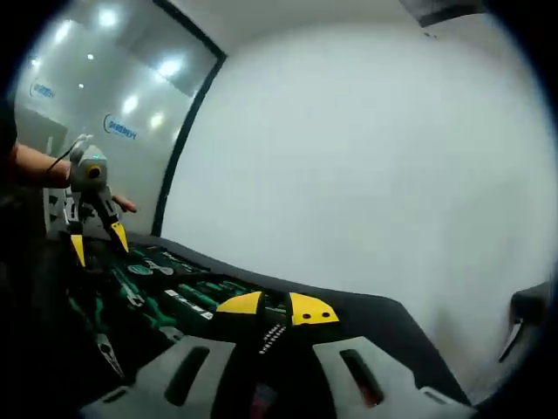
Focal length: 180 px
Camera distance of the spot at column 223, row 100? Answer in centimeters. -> 100.0 cm
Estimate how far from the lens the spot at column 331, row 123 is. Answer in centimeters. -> 66.9 cm
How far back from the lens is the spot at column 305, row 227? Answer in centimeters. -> 63.7 cm
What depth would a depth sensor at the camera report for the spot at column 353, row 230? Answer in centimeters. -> 56.7 cm
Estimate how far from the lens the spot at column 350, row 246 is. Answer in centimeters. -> 56.1 cm
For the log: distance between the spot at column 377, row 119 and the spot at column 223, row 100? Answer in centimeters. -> 90.5 cm
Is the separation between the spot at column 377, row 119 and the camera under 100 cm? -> yes
